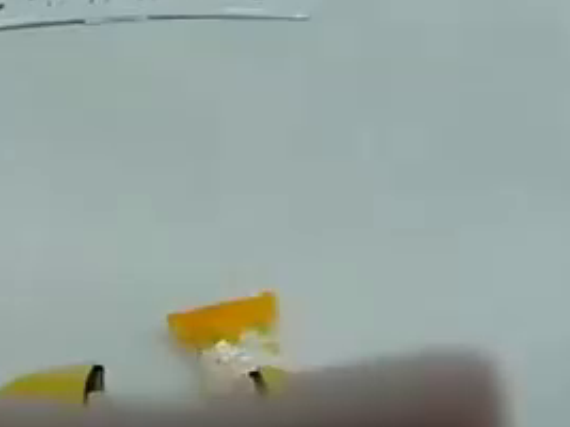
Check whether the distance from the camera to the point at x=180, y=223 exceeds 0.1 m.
yes
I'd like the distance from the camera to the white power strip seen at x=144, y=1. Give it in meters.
0.306
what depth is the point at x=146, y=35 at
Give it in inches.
11.4
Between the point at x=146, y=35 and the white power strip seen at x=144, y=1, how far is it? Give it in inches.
1.6
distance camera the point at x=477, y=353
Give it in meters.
0.203
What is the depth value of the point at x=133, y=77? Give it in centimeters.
27.3
